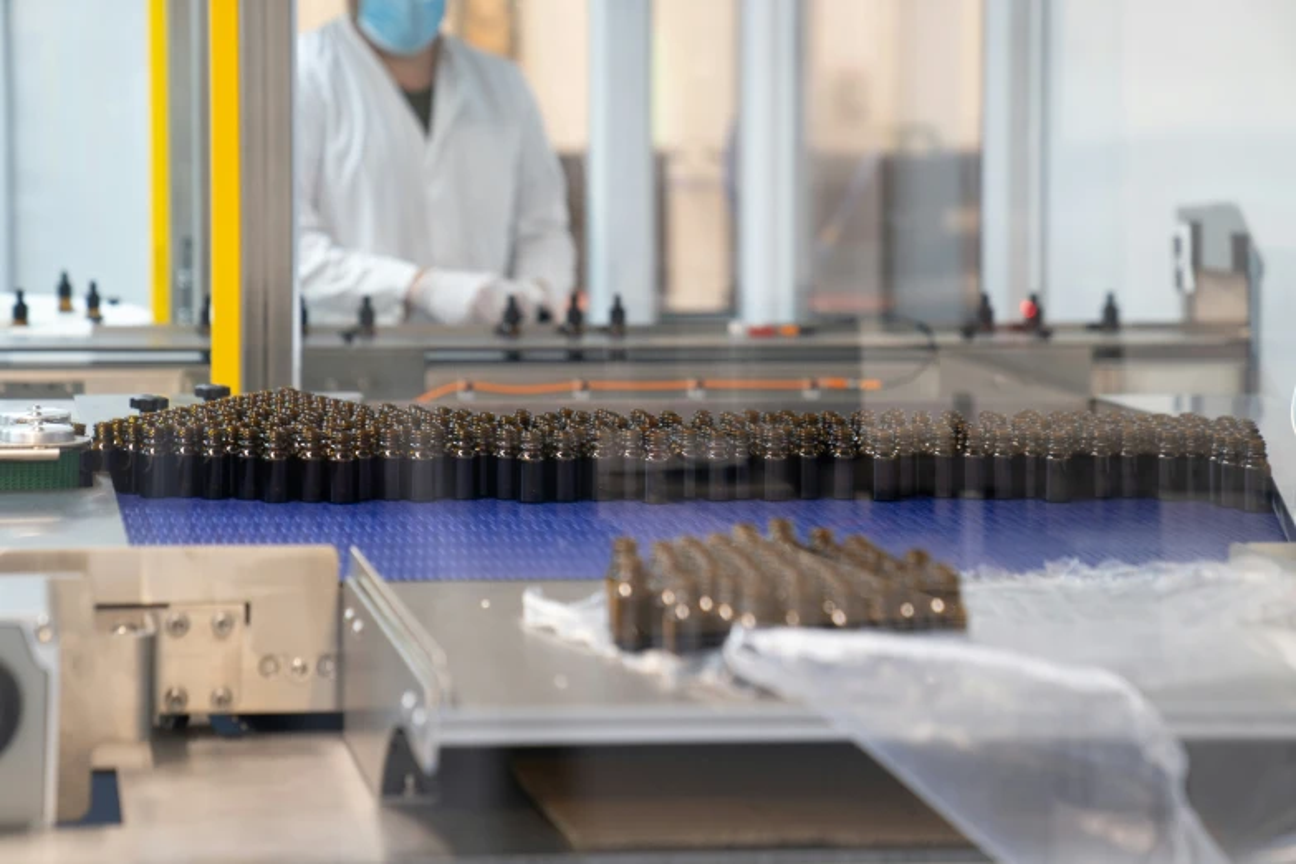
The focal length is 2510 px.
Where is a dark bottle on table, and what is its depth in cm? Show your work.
Position in the image: (628, 596)
Opposite edges: (624, 537), (631, 649)
Size in pixels = √((631 − 624)² + (649 − 537)²) = 112 px
True size ≈ 6.5 cm
Depth = focal length × true size / size in pixels = 2510 × 6.5 / 112 = 145.7 cm
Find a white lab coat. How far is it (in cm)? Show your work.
Position in the image: (422, 182)
Opposite edges: (300, 96), (571, 285)
Size in pixels = √((571 − 300)² + (285 − 96)²) = 330 px
True size ≈ 53.1 cm
Depth = focal length × true size / size in pixels = 2510 × 53.1 / 330 = 403.9 cm
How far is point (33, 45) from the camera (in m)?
4.825
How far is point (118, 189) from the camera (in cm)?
485.2
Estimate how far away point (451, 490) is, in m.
1.918
